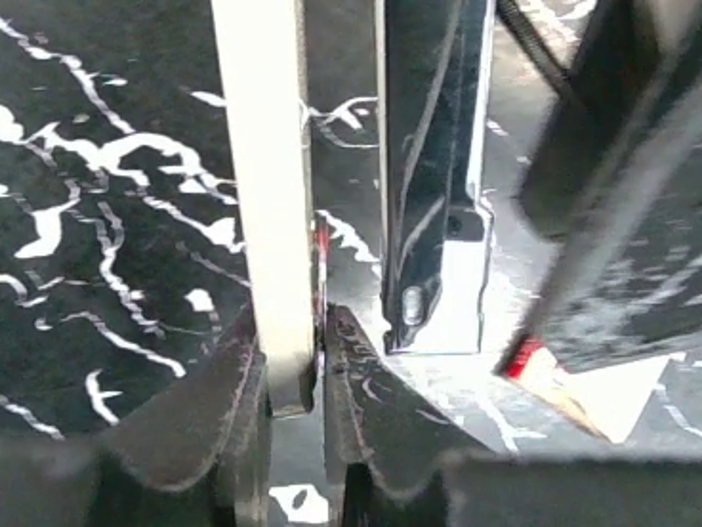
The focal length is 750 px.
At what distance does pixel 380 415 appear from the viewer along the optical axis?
92 mm

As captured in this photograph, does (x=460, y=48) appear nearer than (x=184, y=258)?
Yes

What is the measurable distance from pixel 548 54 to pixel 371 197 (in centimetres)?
7.7

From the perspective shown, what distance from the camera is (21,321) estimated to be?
0.669 feet

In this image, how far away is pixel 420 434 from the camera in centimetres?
8.5

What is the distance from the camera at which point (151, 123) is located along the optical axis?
8.37 inches

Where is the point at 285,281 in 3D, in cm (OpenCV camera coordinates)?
(-1.0, 0.3, 10.9)

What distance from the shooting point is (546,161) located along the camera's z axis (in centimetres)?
13.1

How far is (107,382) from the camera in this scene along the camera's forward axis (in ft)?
0.69

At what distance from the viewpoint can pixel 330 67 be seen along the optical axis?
0.740 feet

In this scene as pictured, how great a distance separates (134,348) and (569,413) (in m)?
0.14

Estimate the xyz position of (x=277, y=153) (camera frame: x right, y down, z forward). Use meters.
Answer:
(-0.010, -0.014, 0.097)

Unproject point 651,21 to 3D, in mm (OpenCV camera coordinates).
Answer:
(37, -30, 92)

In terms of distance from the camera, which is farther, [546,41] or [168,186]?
[546,41]

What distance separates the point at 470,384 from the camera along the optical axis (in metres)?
0.24

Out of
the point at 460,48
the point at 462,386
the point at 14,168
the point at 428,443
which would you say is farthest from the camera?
the point at 462,386

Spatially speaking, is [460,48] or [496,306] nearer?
[460,48]

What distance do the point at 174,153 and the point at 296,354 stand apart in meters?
0.12

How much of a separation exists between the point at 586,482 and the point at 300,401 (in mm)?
92

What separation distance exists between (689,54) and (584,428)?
184 millimetres

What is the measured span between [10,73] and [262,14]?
149mm

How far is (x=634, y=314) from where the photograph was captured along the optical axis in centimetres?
10.6

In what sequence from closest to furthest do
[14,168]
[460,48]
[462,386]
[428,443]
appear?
[428,443]
[460,48]
[14,168]
[462,386]
